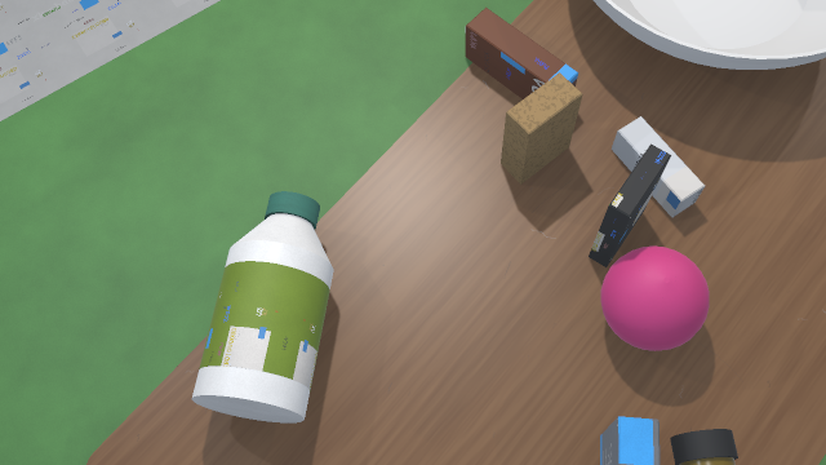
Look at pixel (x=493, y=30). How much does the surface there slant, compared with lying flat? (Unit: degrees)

0

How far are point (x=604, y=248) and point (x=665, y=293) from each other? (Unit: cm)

5.6

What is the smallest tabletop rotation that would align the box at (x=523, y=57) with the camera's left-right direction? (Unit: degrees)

44

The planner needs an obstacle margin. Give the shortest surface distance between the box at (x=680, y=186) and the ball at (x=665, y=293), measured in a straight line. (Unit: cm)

3.7

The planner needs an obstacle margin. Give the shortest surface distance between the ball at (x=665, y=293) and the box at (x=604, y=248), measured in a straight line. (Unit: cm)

0.6

